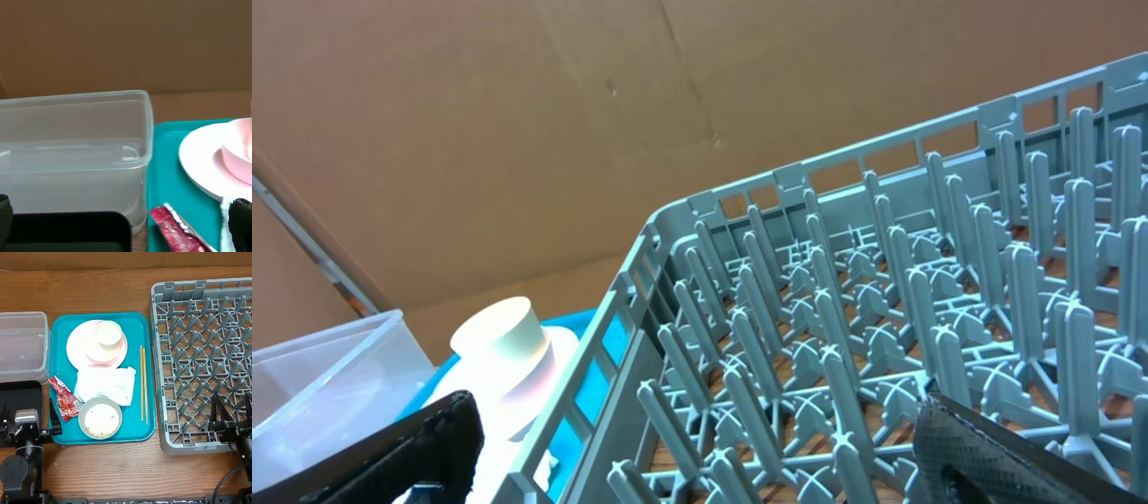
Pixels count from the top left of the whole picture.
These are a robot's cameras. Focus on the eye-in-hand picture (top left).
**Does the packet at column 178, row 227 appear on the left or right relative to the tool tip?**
Right.

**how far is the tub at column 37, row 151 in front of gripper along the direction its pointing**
Around 11.6 inches.

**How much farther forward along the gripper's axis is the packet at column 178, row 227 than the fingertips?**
Around 3.7 inches.

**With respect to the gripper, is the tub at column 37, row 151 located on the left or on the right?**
Left.

